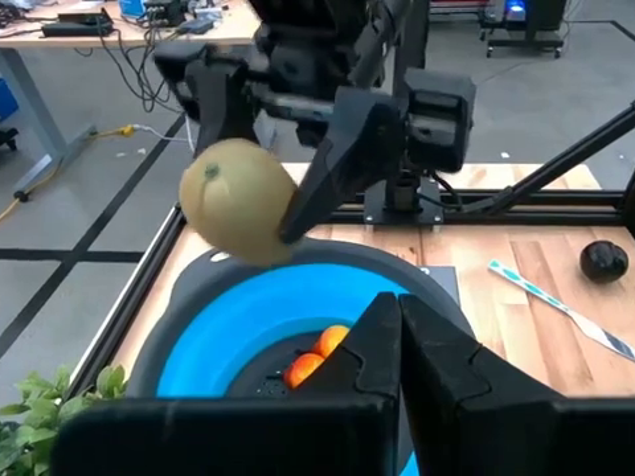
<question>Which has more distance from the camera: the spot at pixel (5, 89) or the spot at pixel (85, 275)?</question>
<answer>the spot at pixel (5, 89)</answer>
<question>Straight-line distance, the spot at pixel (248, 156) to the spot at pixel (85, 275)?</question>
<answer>about 198.9 centimeters</answer>
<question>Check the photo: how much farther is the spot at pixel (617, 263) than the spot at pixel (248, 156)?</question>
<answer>about 34.2 centimeters</answer>
